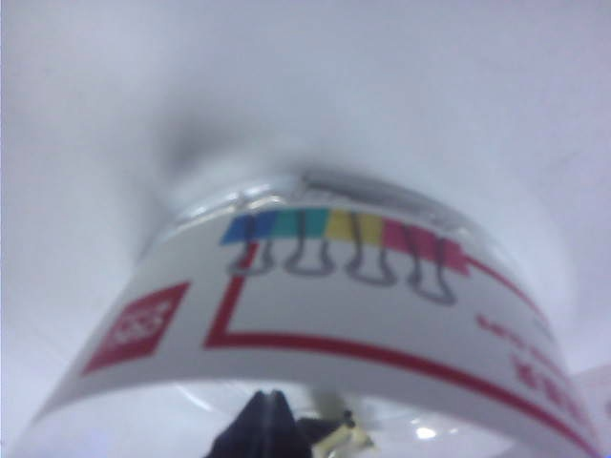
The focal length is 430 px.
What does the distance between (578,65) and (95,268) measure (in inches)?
4.11

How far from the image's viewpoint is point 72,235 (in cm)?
9.8

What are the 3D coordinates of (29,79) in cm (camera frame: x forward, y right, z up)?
(7.6, -5.0, 2.7)

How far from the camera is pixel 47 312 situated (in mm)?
116

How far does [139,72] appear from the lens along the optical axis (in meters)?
0.073

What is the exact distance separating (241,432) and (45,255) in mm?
63

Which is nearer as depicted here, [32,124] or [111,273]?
[32,124]

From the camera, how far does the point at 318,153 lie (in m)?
0.078

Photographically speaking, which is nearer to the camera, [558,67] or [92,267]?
[558,67]

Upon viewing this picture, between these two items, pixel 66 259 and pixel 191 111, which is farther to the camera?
pixel 66 259

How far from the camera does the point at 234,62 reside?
70 millimetres

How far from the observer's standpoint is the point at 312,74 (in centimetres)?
7.0

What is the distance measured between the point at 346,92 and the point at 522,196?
0.037 meters

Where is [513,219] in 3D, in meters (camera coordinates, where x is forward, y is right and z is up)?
(0.082, 0.037, 0.002)

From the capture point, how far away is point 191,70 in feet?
0.236

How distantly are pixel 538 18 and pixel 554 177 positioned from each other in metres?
0.027

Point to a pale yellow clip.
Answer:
(346, 438)

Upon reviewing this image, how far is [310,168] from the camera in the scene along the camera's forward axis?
0.261 ft
